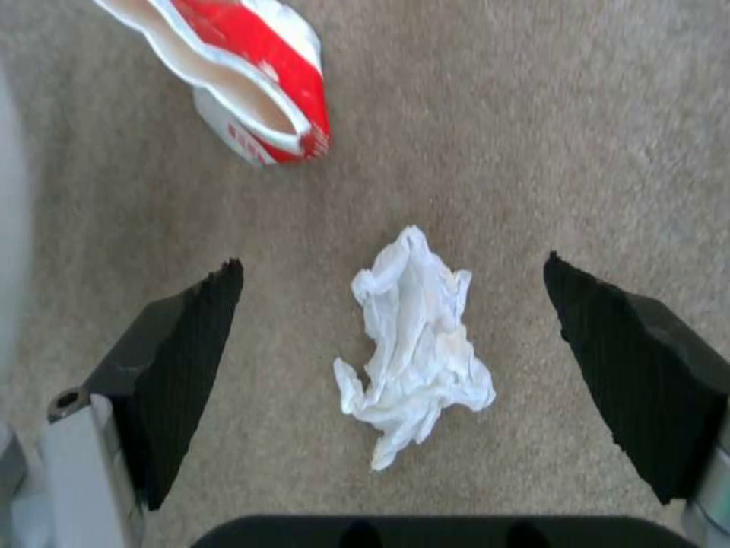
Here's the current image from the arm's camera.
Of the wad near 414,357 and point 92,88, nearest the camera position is the wad near 414,357.
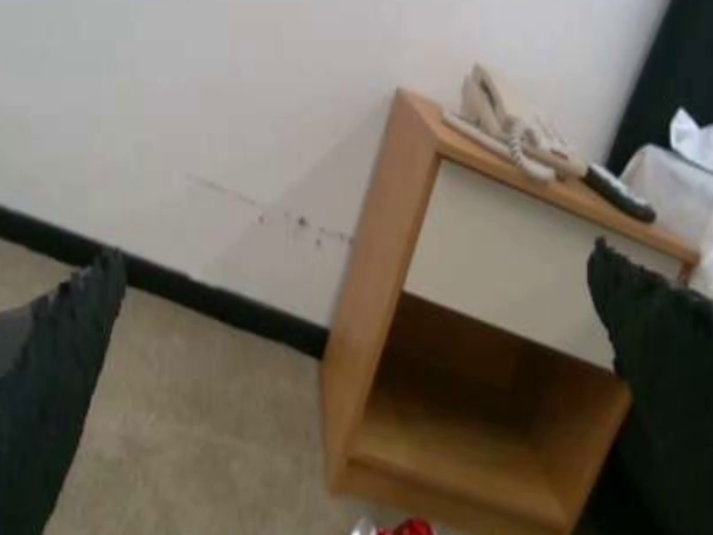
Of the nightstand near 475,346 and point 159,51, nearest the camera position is point 159,51.
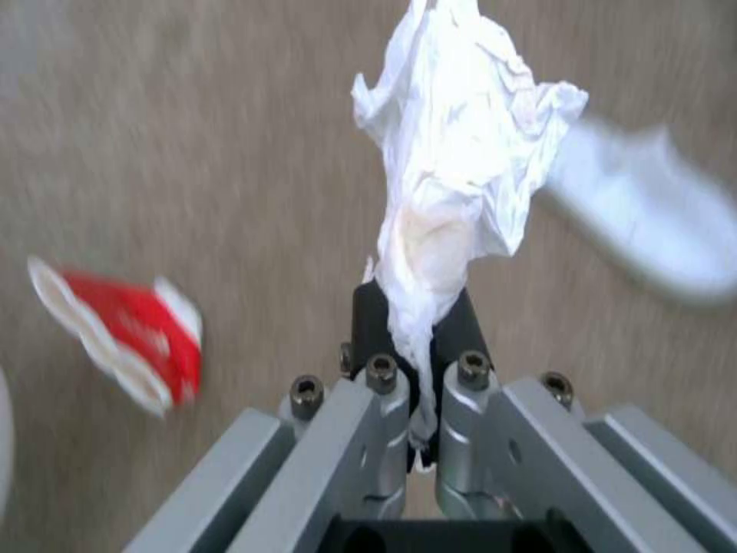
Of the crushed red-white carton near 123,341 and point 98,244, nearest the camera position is the crushed red-white carton near 123,341.
